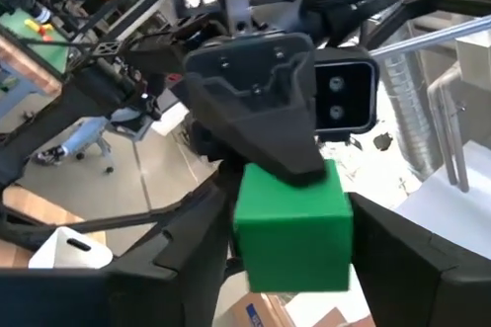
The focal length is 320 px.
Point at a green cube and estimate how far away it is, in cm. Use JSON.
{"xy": [292, 219], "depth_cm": 9.2}
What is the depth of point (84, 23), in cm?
237.2
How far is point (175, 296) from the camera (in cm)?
5.1
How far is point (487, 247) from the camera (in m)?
3.142
